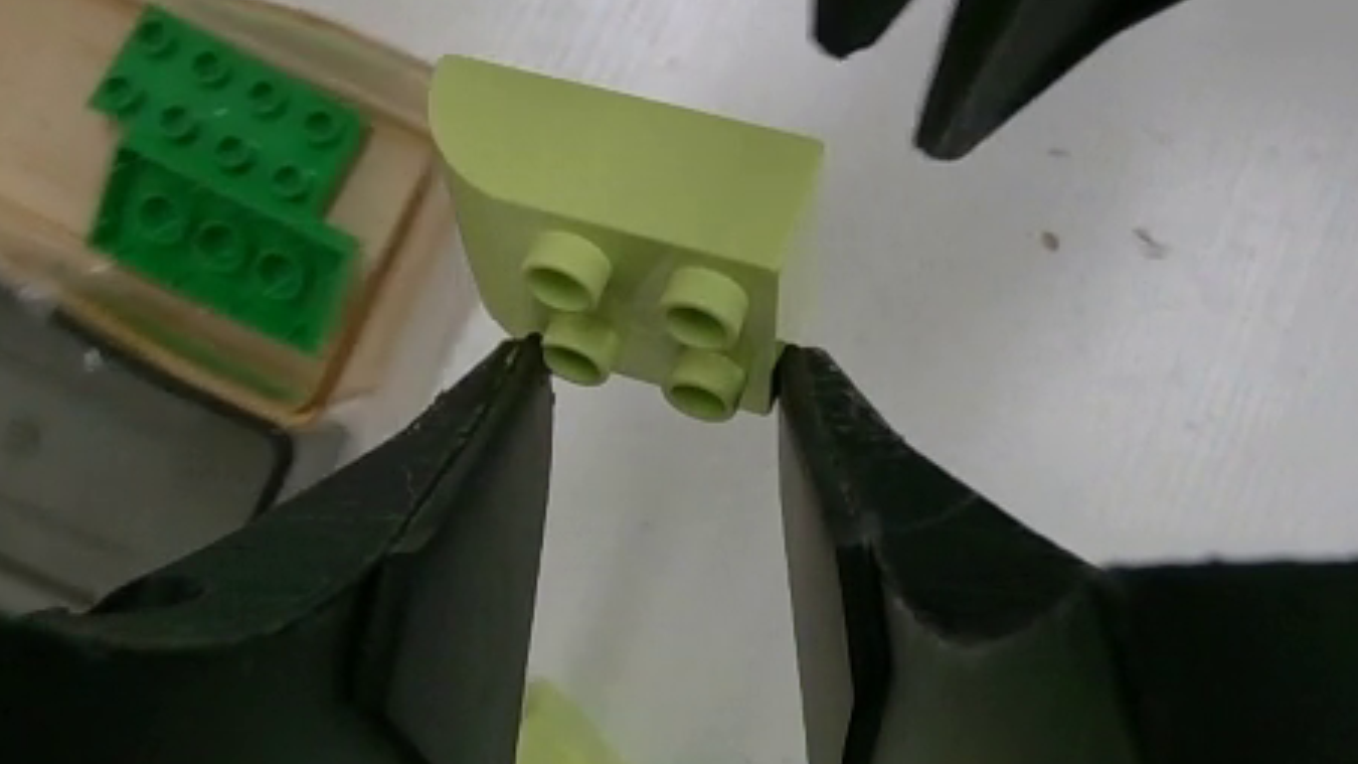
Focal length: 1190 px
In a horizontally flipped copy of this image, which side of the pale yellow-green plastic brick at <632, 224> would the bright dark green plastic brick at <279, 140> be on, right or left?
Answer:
right
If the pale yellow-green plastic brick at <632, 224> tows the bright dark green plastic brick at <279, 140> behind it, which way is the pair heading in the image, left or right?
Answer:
right
